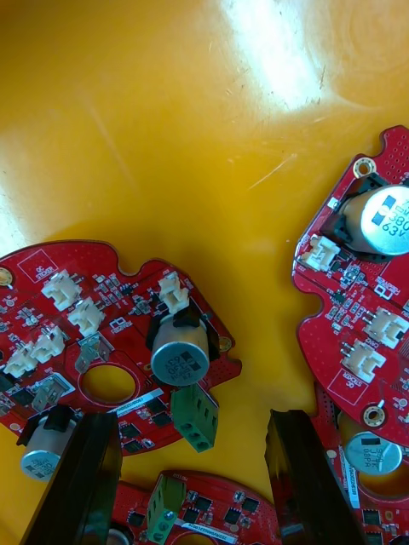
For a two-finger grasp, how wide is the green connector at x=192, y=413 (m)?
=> 0.021
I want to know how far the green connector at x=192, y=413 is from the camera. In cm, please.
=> 10.6
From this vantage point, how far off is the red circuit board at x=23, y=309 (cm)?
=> 10.1
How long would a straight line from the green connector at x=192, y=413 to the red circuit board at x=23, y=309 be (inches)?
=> 2.4
